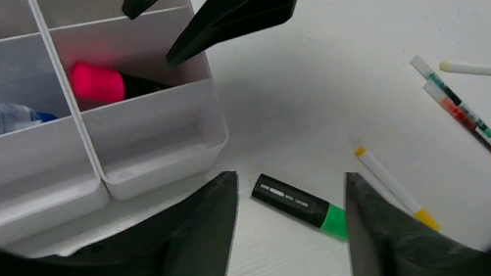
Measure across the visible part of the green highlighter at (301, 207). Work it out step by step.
Real size ≈ 2.6 cm
Endpoints: (297, 218), (309, 193)
Apparent size = √((309 - 297)² + (218 - 193)²) = 28 px
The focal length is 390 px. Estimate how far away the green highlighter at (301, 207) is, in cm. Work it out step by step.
Depth = focal length × real size / apparent size = 390 × 2.6 / 28 = 36.2 cm
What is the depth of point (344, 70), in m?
0.450
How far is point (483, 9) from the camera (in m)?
0.574
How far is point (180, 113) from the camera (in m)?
0.326
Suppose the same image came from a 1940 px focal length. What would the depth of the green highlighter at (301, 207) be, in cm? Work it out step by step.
Depth = focal length × real size / apparent size = 1940 × 2.6 / 28 = 180.1 cm
